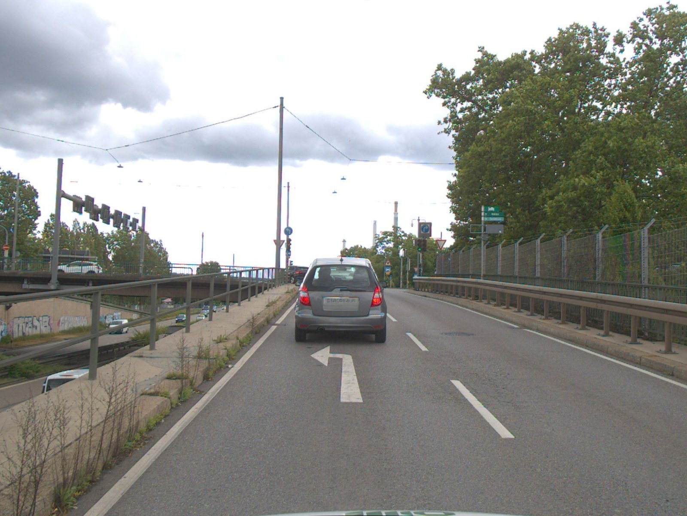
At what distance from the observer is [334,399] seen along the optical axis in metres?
7.70

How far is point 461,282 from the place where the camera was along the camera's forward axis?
96.4 feet

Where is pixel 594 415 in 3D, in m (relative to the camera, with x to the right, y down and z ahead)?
(2.60, 1.55, 7.12)

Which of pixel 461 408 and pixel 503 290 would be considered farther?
pixel 503 290

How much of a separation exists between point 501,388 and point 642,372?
105 inches

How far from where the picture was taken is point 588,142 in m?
27.4

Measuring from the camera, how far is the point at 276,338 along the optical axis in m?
13.6

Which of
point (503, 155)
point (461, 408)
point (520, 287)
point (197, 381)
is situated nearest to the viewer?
point (461, 408)

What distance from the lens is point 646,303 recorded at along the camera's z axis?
12.0m

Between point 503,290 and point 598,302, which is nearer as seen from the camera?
point 598,302

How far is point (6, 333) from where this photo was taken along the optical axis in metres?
77.7

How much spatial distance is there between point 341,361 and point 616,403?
4.27m

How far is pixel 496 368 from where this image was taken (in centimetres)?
1024

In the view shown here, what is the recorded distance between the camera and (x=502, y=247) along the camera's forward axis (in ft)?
103

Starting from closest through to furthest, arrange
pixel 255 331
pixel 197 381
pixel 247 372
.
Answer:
pixel 197 381
pixel 247 372
pixel 255 331

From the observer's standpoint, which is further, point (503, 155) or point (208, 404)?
point (503, 155)

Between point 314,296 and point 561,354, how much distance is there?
441cm

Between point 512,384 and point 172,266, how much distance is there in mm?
43834

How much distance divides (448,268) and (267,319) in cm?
2271

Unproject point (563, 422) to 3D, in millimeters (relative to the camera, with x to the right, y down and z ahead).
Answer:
(2175, 1546, 6812)

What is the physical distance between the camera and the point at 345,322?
40.7 feet

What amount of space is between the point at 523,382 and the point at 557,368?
4.88 ft

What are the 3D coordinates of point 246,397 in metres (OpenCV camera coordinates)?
(-1.08, 1.48, 7.80)
